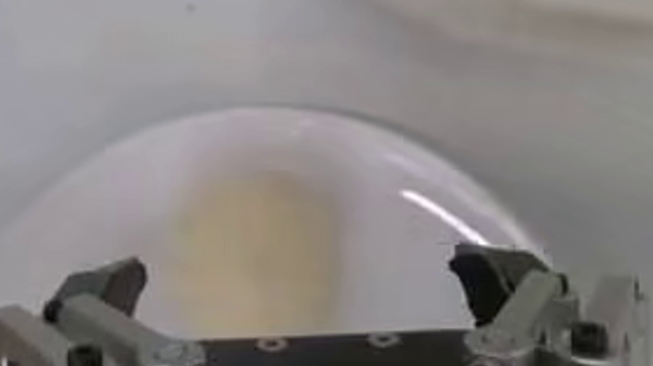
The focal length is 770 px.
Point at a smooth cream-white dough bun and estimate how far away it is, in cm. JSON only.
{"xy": [257, 234], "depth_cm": 36.7}
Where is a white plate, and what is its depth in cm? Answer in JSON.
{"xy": [411, 206], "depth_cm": 36.7}
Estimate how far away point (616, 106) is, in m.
0.397
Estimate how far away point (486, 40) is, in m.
0.398
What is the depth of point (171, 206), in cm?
36.6
